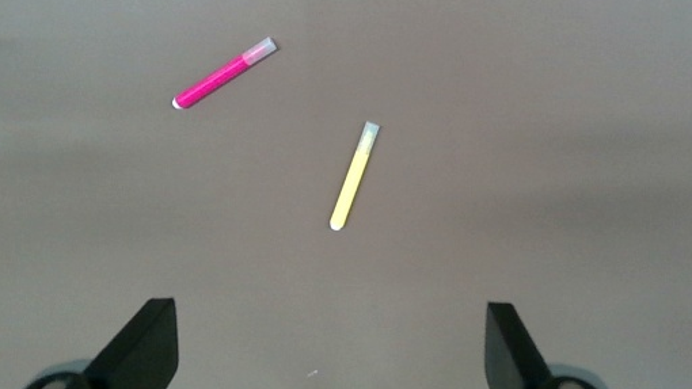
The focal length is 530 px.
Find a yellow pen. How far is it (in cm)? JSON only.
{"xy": [369, 134], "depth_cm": 58.9}
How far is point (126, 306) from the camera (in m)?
0.649
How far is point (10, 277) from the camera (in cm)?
64.8
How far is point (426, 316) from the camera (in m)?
0.636
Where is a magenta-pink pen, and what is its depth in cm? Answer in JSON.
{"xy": [266, 46], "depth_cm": 57.2}
